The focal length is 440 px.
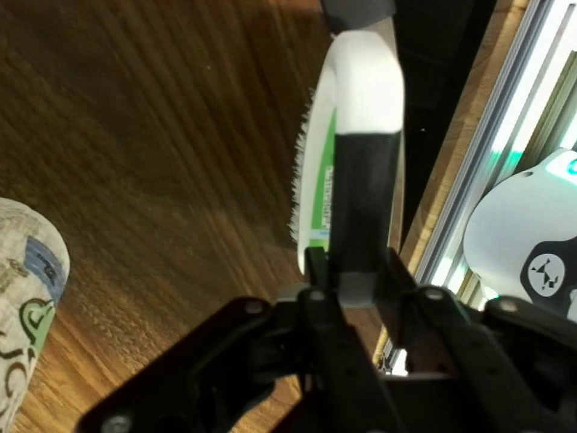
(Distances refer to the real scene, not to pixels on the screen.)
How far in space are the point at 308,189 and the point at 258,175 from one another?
28mm

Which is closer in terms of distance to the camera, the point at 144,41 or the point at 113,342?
the point at 144,41

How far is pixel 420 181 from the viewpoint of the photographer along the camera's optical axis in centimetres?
55.5

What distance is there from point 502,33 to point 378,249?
40.8cm

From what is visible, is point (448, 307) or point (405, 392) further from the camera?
point (448, 307)

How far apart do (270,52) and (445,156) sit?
38.1cm

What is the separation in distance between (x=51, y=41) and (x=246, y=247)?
121 mm

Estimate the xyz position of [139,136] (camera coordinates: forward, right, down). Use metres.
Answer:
(0.190, -0.065, -0.035)

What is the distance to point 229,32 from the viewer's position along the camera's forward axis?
179 millimetres

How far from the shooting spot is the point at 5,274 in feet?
0.493

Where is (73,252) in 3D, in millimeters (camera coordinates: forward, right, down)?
(207, -103, 17)

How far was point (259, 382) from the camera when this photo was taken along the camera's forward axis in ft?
0.394

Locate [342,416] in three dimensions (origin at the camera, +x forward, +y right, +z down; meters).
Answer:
(0.075, 0.009, 0.034)

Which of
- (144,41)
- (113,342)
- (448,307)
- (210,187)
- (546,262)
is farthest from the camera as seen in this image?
(546,262)

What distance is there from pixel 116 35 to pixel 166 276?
113mm

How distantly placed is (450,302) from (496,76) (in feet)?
1.386

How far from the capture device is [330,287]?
5.32 inches

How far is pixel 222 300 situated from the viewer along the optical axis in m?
0.232

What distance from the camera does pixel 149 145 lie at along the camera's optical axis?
19.3 cm

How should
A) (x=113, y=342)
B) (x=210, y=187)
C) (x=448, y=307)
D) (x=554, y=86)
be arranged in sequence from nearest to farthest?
1. (x=448, y=307)
2. (x=210, y=187)
3. (x=113, y=342)
4. (x=554, y=86)

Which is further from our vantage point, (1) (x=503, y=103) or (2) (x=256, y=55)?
(1) (x=503, y=103)

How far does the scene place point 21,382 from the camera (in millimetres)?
139

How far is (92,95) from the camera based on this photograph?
18.0 centimetres
